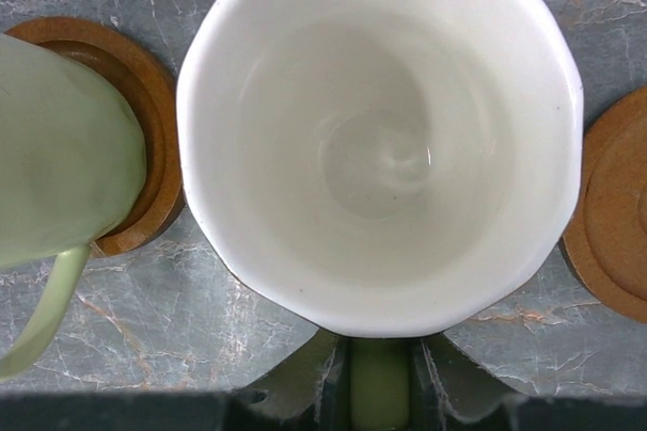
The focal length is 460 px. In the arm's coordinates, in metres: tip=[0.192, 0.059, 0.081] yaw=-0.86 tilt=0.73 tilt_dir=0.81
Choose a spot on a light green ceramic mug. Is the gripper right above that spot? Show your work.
Light green ceramic mug: at (41, 160)
Going straight down, the gripper lands at: (381, 309)
Error right in the image ≈ -0.108 m
Error up in the image ≈ 0.047 m
Image right, in the arm's axes = (cos(yaw), sin(yaw)) = (cos(-0.86), sin(-0.86)) = (0.652, -0.758)
Image up, in the arm's axes = (-sin(yaw), cos(yaw)) = (0.758, 0.652)
Move = error right × image right + error up × image up = -0.108 × (0.652, -0.758) + 0.047 × (0.758, 0.652) = (-0.035, 0.113) m
Target = tip + move = (0.192, 0.059) + (-0.035, 0.113) = (0.157, 0.172) m
Length of the move = √((-0.035)² + 0.113²) = 0.118 m
Lined up (within 0.02 m)? 0.118 ≥ 0.02, so no
